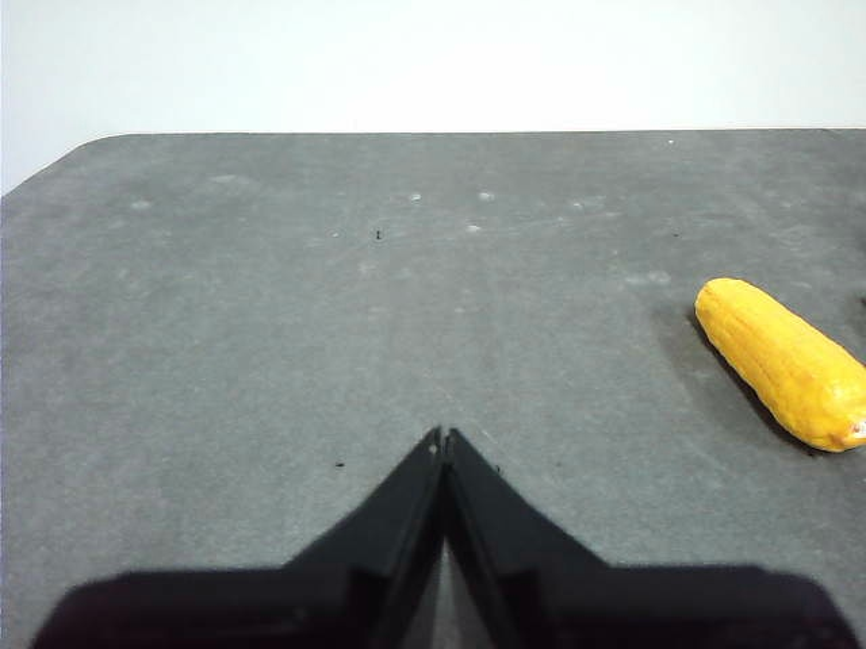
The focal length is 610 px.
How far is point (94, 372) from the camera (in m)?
0.335
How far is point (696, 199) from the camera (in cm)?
54.0
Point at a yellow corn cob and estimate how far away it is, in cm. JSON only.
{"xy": [784, 360], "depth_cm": 29.3}
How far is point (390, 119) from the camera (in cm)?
69.3
